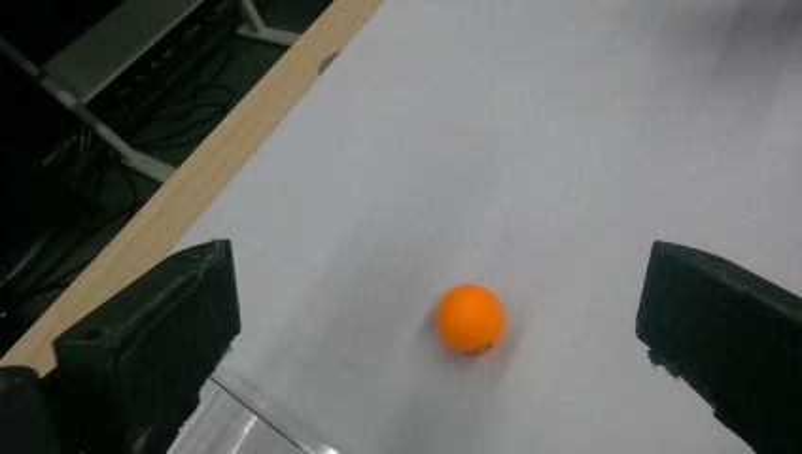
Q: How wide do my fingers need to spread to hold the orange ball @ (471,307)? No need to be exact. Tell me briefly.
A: To fit around the orange ball @ (471,307), the fingers should spread 38 mm.
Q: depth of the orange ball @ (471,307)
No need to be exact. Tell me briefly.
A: Along the camera's viewing axis, the orange ball @ (471,307) is 231 mm out.
